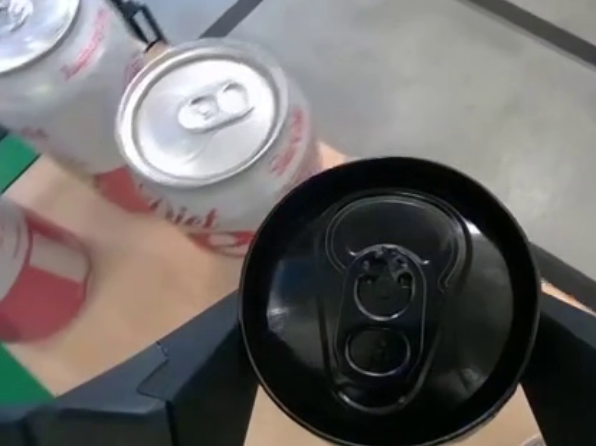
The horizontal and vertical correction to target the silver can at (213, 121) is 5.3 cm left and 3.6 cm up.
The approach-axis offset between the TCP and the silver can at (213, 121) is 5.2 cm.
